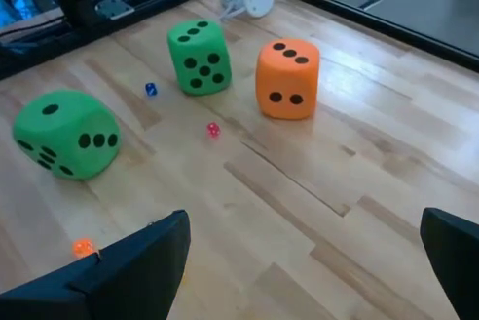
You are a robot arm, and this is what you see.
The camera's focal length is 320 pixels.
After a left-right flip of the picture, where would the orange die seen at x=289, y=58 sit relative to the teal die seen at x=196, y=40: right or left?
Left.
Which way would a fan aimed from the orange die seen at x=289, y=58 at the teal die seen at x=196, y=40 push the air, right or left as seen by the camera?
Left.
